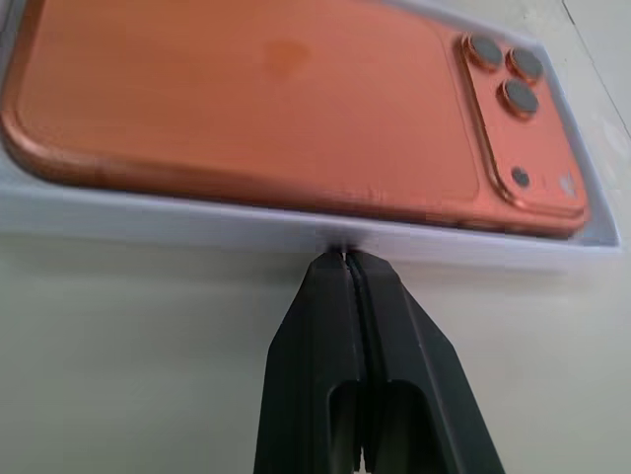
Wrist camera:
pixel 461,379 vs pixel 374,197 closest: Pixel 461,379.
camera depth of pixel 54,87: 75 millimetres.
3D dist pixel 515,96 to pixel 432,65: 30 millimetres.
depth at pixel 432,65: 127 millimetres.
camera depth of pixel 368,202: 91 millimetres.
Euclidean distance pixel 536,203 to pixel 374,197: 60 millimetres.
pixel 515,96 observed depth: 129 millimetres.
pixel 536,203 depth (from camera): 118 millimetres.
